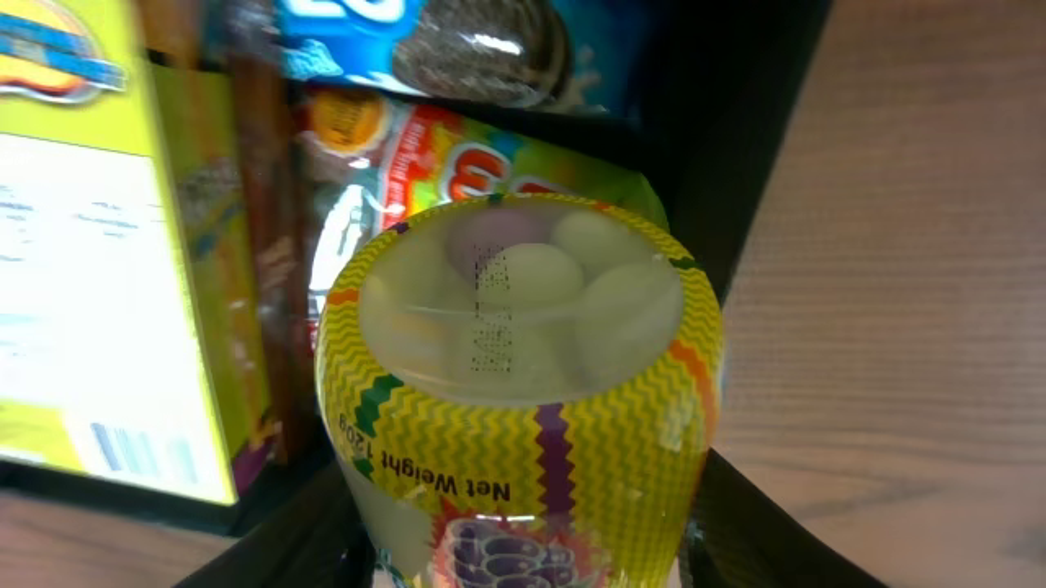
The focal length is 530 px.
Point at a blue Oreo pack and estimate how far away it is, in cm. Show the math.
Pixel: (520, 54)
Endpoints: (285, 57), (638, 57)
Span in pixels = 638 − 285 = 353 px
Real span ≈ 8.8 cm
Distance = focal length × real span ÷ span in pixels = 530 × 8.8 ÷ 353 = 13.2 cm
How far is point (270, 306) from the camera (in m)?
0.140
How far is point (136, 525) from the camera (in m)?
0.293
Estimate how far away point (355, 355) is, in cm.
6.5
